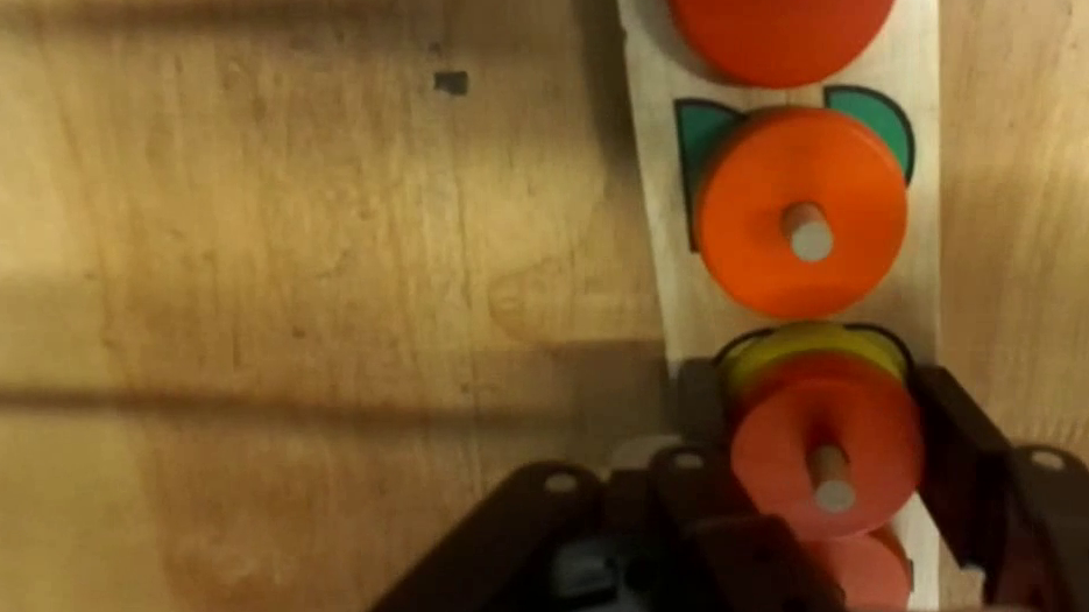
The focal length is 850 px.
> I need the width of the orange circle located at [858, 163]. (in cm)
Probably around 3.5 cm.
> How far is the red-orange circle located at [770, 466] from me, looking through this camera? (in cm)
Depth: 14.9 cm.
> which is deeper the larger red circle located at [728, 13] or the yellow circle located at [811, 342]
The yellow circle.
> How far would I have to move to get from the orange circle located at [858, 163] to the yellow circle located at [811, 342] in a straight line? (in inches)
It comes to 1.4 in.
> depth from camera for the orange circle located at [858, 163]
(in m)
Approximately 0.135 m.
